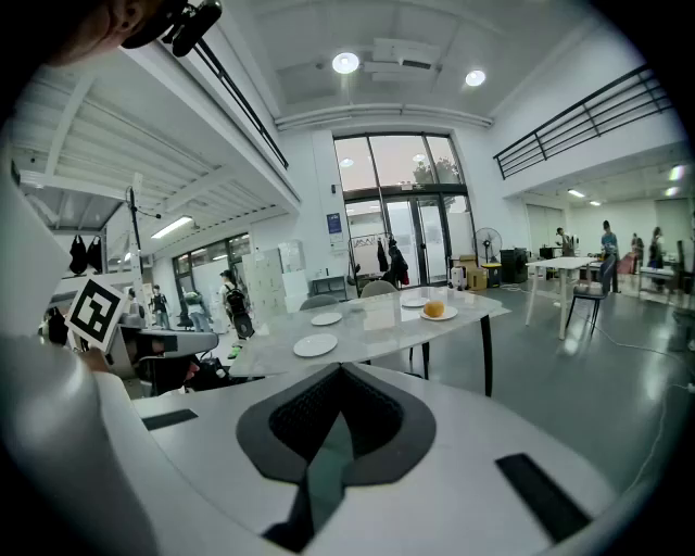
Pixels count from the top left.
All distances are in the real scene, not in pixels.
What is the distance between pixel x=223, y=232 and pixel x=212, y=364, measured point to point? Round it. Approximately 3.9 m.
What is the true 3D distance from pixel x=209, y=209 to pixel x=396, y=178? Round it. I get 4.5 m.
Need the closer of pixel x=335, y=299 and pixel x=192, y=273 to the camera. Pixel x=335, y=299 is closer.
